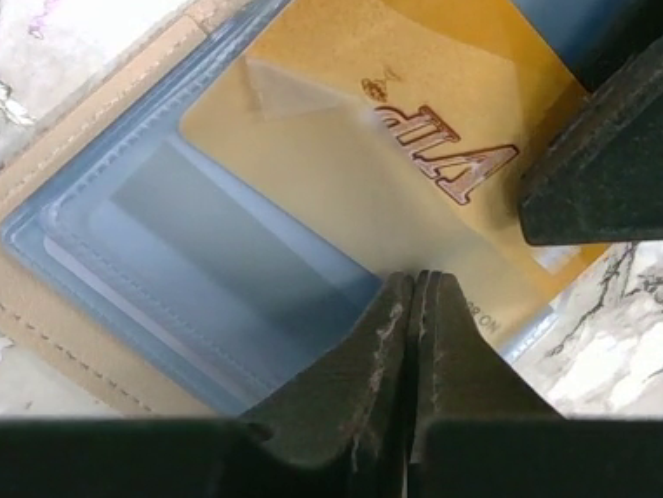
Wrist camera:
Judging from the image, how far is the surface at [653, 323] from the surface at [590, 209]? (Unit: centimeters)
Answer:
7.9 centimeters.
Give the depth of the surface at [93, 202] relative to the camera. (Unit: centimeters)
Answer:
13.5 centimeters.
How much deeper does the surface at [653, 323] sit in the image than the surface at [590, 209]? (Unit: centimeters)
Answer:
6.3 centimeters.
please estimate depth for the surface at [192, 253]
(Unit: centimeters)
Answer:
14.0 centimeters.
what is distance of the surface at [535, 32] to the camera
(Unit: centimeters)
Answer:
13.0 centimeters.
